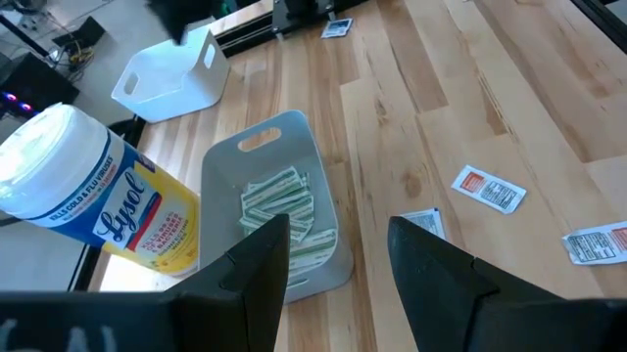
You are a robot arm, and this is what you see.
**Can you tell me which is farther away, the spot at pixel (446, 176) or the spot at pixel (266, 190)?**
The spot at pixel (266, 190).

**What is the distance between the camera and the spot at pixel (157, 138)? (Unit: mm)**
607 mm.

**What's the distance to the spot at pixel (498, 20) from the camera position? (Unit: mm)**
439 mm.

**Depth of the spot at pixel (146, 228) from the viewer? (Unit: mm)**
327 mm.

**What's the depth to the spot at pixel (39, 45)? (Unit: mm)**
3489 mm.

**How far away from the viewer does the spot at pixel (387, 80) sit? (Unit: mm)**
457 mm.

